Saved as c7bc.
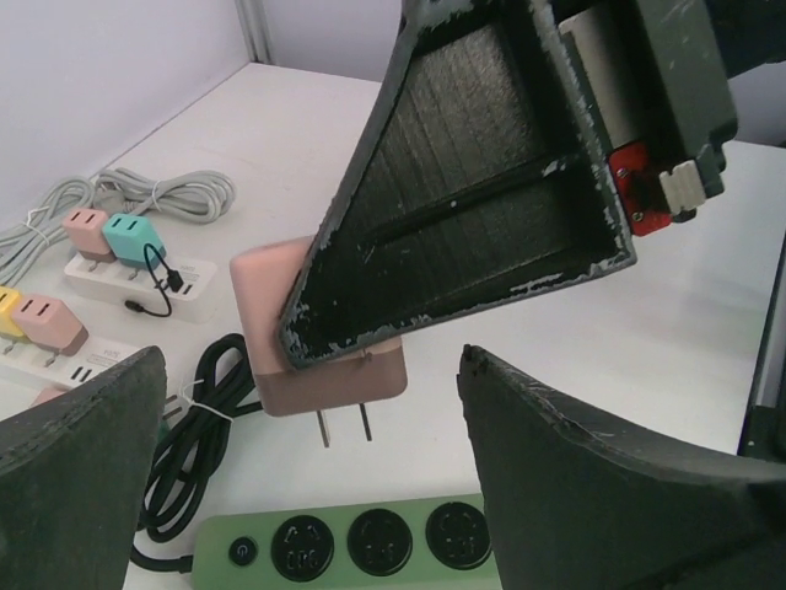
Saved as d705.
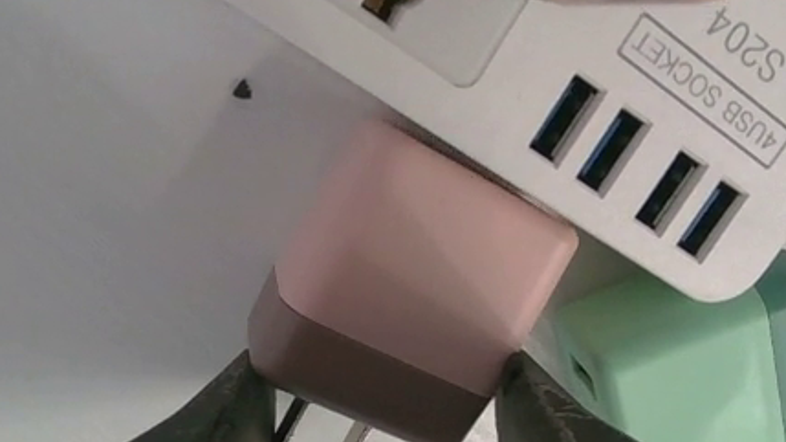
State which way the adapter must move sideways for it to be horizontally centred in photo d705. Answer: Left
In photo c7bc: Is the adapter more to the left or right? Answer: Left
